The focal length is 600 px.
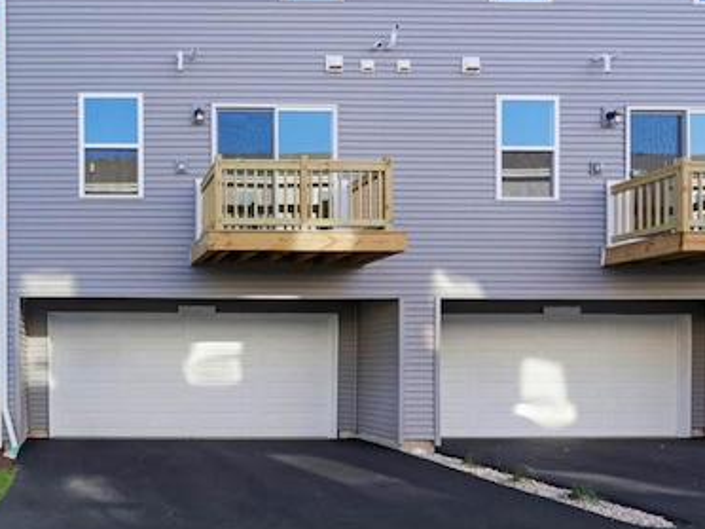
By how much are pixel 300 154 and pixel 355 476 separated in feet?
14.5

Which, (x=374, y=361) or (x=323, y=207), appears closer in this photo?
(x=323, y=207)

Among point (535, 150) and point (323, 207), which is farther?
point (535, 150)

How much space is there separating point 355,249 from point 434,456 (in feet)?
10.5

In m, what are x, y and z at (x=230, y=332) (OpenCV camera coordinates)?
(-1.93, 1.07, 9.13)

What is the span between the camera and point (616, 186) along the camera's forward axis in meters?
9.08

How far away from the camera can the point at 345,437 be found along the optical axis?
30.7ft

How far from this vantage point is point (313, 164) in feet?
23.9

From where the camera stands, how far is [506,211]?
9135 mm

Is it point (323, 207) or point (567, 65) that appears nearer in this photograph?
point (323, 207)

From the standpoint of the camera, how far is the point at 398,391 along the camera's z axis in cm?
863

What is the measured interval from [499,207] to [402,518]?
16.3 feet

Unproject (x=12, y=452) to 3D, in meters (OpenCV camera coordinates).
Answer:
(-4.47, 2.48, 7.16)

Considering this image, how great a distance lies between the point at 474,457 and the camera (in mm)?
8339

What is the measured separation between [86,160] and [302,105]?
3167mm

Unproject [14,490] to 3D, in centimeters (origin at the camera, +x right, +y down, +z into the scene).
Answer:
(-362, 243, 582)

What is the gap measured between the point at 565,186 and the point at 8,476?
836cm

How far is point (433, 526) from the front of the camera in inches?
218

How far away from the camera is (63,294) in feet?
25.5

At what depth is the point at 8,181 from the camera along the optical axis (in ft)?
25.2

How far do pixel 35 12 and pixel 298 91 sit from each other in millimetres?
3862
